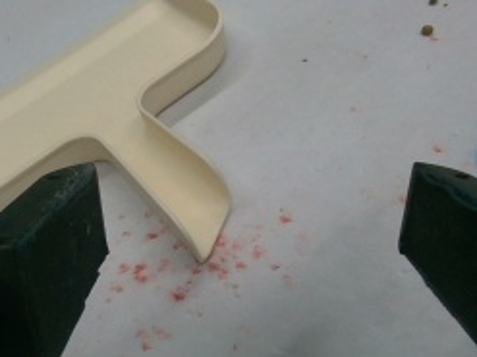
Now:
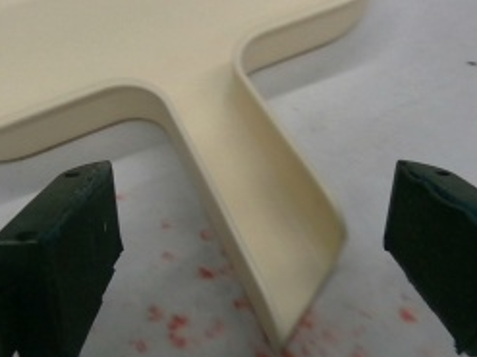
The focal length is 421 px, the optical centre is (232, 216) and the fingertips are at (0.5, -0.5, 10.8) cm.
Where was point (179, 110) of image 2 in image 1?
[115, 146]
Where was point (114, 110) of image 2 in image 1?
[72, 159]
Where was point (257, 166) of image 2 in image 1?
[174, 166]
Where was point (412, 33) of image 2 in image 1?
[262, 54]
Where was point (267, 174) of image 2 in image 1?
[181, 169]
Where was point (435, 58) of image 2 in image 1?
[280, 65]
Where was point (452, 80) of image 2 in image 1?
[294, 74]
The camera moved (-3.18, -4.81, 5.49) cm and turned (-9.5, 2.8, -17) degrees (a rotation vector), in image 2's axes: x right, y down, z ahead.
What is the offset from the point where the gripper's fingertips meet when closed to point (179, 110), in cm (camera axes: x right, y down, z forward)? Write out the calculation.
In image 1: (115, 146)
Lens distortion: small
Corrected for the turn = (115, 146) rotated by (9.5, -2.8, 17) degrees = (124, 34)
Disparity in y = 34 − 110 = -76 px
Pixels from centre = 34 − 216 = -182 px
Depth = (focal length × move down − pixels from centre × move ahead) ÷ disparity = (421 × (-4.81) − (-182) × 5.49) ÷ (-76) = (-2025.01 − (-999.18)) ÷ (-76) = -1025.83 ÷ (-76) = 13.5 cm
Right of the camera = (x − centre x) × depth ÷ focal length = (179 − 232) × 13.5 ÷ 421 = -1.7 cm
Down from the camera = (y − centre y) × depth ÷ focal length = (110 − 216) × 13.5 ÷ 421 = -3.4 cm
Offset = (right, down, depth) − fingertips = (-1.7, -3.4, 13.5) − (0.5, -0.5, 10.8) = (-2.2, -2.9, 2.7) cm
Between the fingers? no
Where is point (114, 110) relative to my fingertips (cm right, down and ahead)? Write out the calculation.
In image 1: (72, 159)
Lens distortion: small
Corrected for the turn = (72, 159) rotated by (9.5, -2.8, 17) degrees = (76, 33)
Disparity in y = 33 − 110 = -77 px
Pixels from centre = 33 − 216 = -183 px
Depth = (focal length × move down − pixels from centre × move ahead) ÷ disparity = (421 × (-4.81) − (-183) × 5.49) ÷ (-77) = (-2025.01 − (-1004.67)) ÷ (-77) = -1020.34 ÷ (-77) = 13.3 cm
Right of the camera = (x − centre x) × depth ÷ focal length = (114 − 232) × 13.3 ÷ 421 = -3.7 cm
Down from the camera = (y − centre y) × depth ÷ focal length = (110 − 216) × 13.3 ÷ 421 = -3.3 cm
Offset = (right, down, depth) − fingertips = (-3.7, -3.3, 13.3) − (0.5, -0.5, 10.8) = (-4.2, -2.8, 2.5) cm
Between the fingers? no
